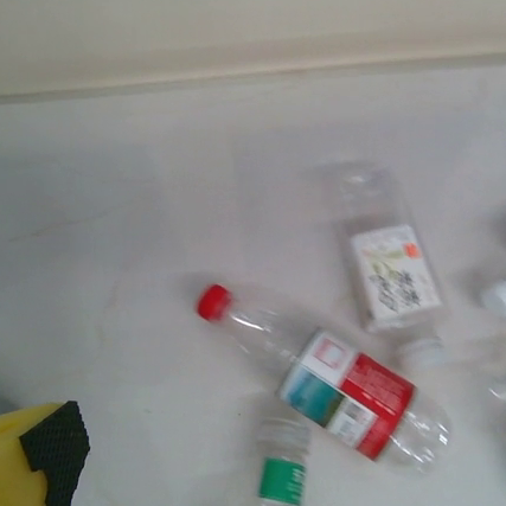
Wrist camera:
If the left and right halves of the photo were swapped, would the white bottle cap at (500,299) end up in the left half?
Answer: yes
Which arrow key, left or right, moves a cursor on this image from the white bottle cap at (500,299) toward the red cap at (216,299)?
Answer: left
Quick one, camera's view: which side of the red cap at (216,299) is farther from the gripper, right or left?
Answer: left
